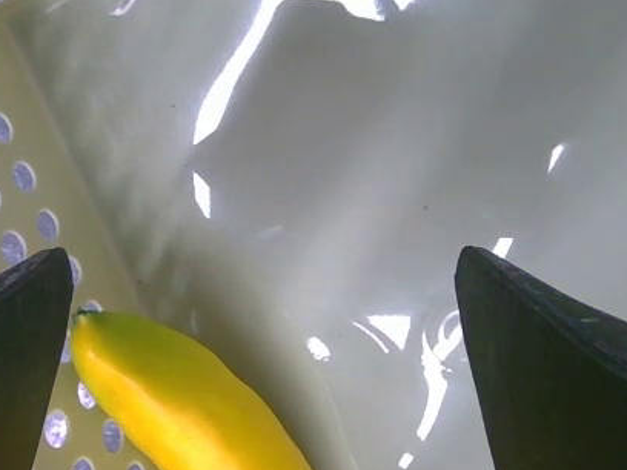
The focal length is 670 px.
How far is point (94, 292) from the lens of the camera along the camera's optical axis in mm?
193

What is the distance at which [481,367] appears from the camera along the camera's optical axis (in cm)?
13.6

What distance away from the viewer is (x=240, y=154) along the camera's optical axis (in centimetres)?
18.5

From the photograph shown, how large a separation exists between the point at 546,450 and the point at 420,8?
10.5 cm

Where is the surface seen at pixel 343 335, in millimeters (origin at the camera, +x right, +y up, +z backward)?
(8, -30, -202)

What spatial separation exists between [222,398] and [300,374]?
3.7cm

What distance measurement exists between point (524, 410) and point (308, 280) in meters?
0.091

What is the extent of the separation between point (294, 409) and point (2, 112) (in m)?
0.125

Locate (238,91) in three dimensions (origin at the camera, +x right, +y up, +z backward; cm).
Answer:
(-2.1, 3.9, -17.8)

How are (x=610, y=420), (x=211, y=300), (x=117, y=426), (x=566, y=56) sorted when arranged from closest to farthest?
(x=610, y=420) < (x=566, y=56) < (x=117, y=426) < (x=211, y=300)

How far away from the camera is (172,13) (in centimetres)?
17.3

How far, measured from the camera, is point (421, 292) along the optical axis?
19.2 centimetres

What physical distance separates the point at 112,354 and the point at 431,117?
0.100 metres

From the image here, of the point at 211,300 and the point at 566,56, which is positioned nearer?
the point at 566,56

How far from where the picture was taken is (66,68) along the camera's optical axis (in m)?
0.184

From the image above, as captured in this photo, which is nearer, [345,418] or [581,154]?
[581,154]

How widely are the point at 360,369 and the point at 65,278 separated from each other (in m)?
0.097

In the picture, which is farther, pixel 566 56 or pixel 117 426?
pixel 117 426

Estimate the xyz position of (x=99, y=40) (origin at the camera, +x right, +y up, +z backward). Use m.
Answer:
(-0.060, 0.054, -0.179)

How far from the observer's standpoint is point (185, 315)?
0.209m

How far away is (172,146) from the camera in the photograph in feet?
0.615

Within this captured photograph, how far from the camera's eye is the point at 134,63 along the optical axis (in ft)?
0.590

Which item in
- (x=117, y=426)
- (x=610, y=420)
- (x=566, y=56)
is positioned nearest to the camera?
(x=610, y=420)
